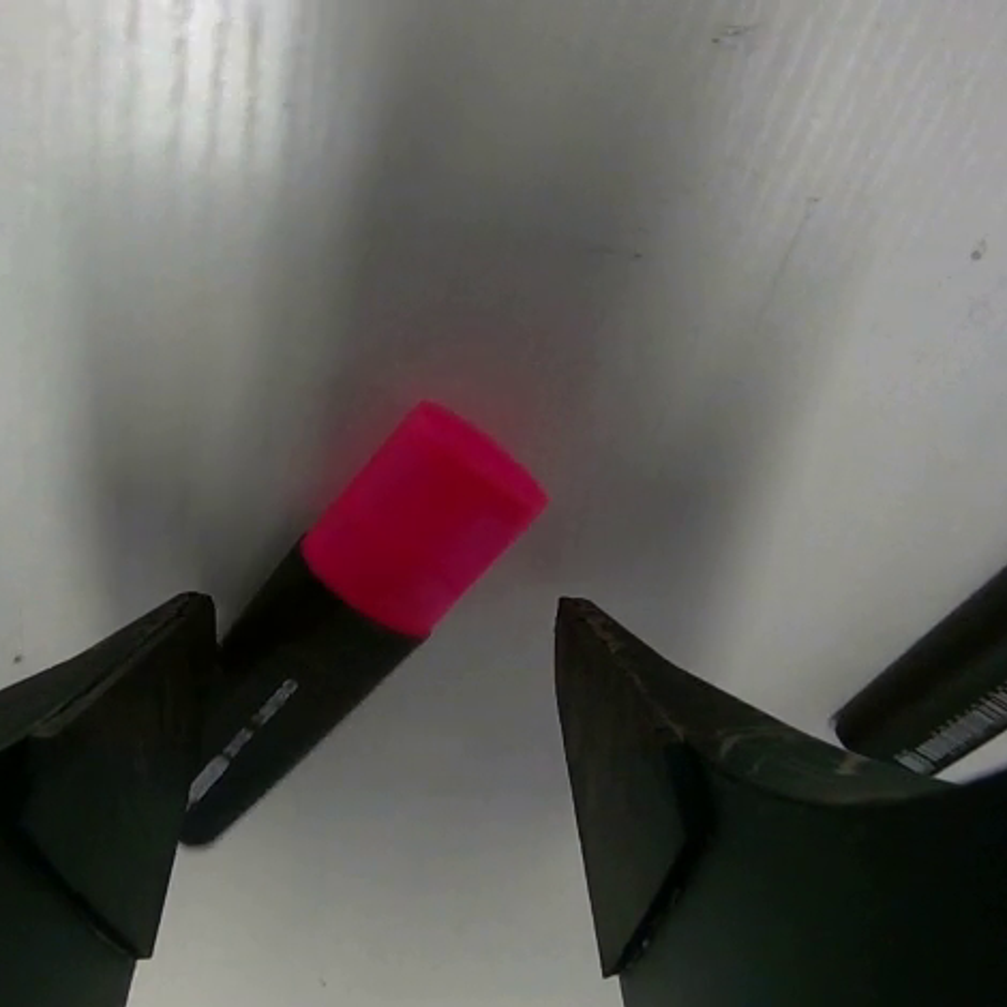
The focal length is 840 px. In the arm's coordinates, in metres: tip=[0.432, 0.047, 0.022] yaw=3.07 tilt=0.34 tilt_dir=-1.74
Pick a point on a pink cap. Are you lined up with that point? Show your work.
Pink cap: at (440, 502)
Going straight down, the gripper lands at: (382, 616)
Offset right in the picture ~ 0.009 m
Offset up in the picture ~ 0.028 m
Picture right, in the arm's axes = (cos(yaw), sin(yaw)) = (cos(3.07), sin(3.07)) = (-0.997, 0.072)
Picture up, in the arm's axes = (-sin(yaw), cos(yaw)) = (-0.072, -0.997)
Move = offset right * picture right + offset up * picture up = 0.009 * (-0.997, 0.072) + 0.028 * (-0.072, -0.997) = (-0.011, -0.027) m
Target = tip + move = (0.432, 0.047) + (-0.011, -0.027) = (0.421, 0.020) m
Length of the move = sqrt((-0.011)**2 + (-0.027)**2) = 0.029 m
Lined up (within 0.02 m)? 0.029 >= 0.02, so no
